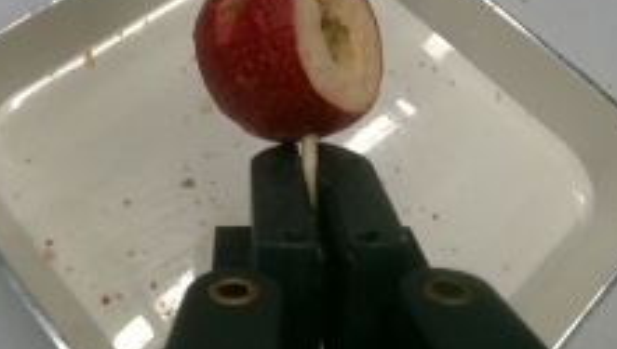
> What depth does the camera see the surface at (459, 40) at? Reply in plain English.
The camera sees the surface at (459, 40) at a depth of 19.4 centimetres.
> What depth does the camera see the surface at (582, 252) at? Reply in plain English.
The camera sees the surface at (582, 252) at a depth of 17.1 centimetres.
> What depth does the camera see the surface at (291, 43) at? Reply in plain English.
The camera sees the surface at (291, 43) at a depth of 8.3 centimetres.
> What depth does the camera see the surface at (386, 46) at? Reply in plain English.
The camera sees the surface at (386, 46) at a depth of 19.2 centimetres.
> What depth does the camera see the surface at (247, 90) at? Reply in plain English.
The camera sees the surface at (247, 90) at a depth of 8.6 centimetres.
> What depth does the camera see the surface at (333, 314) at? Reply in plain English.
The camera sees the surface at (333, 314) at a depth of 8.1 centimetres.
